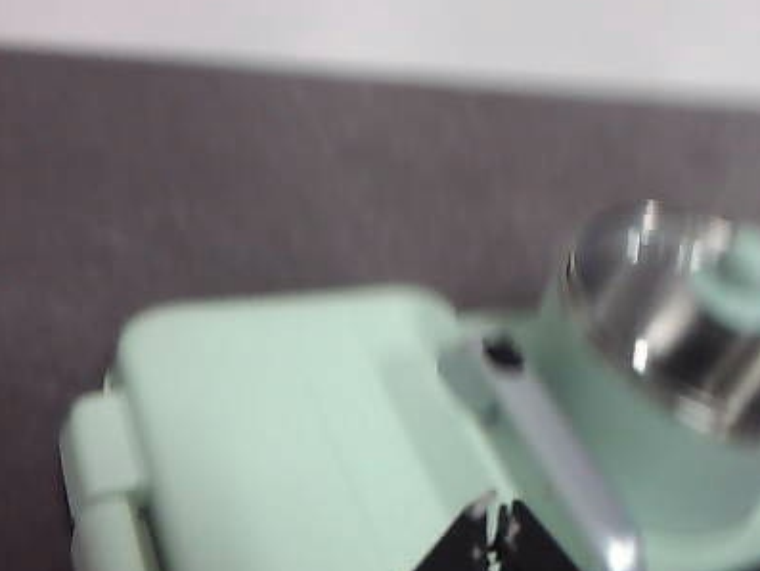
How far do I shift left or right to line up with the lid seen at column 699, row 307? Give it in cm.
right by 10.1
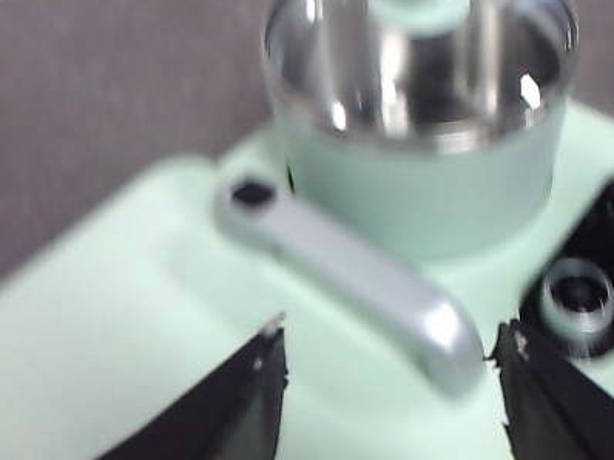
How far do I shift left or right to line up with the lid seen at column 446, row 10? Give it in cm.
right by 2.4
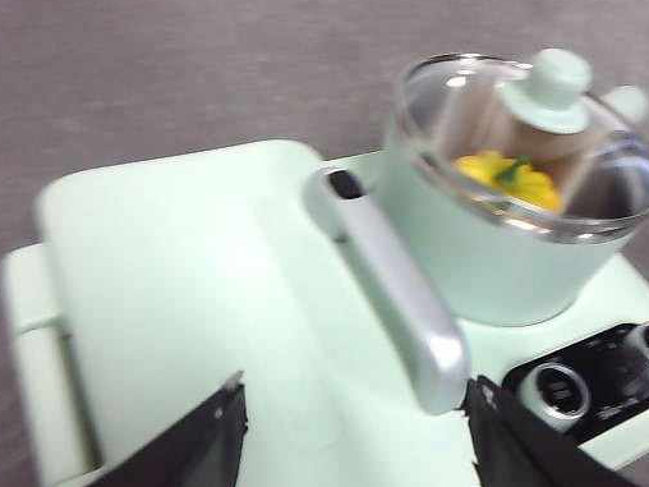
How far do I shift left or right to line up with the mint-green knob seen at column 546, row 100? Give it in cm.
right by 9.8
